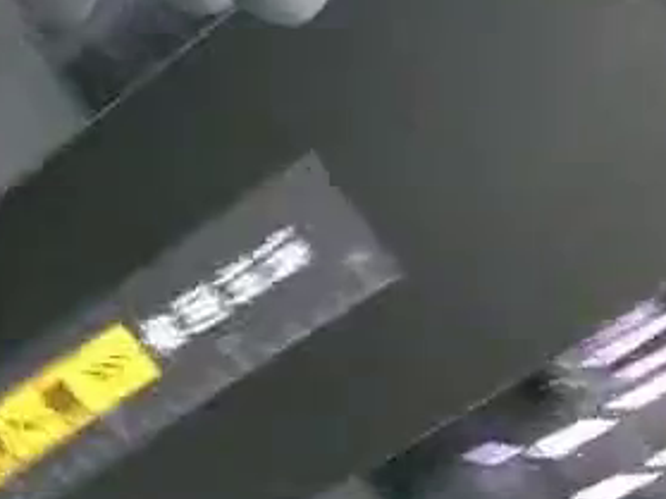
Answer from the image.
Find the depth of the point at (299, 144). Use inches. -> 13.0 in.
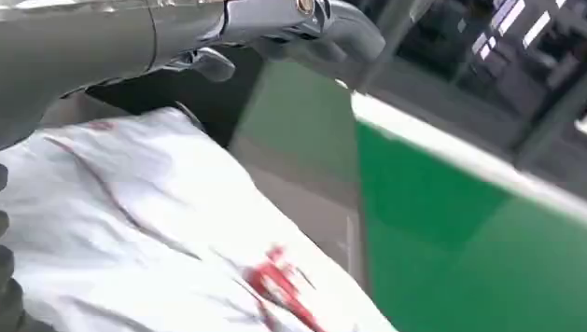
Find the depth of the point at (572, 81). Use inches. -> 101.9 in.
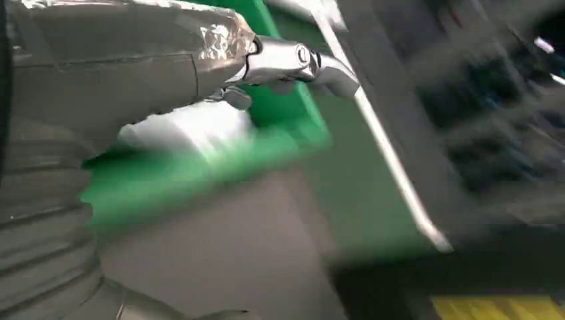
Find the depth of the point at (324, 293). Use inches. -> 13.4 in.
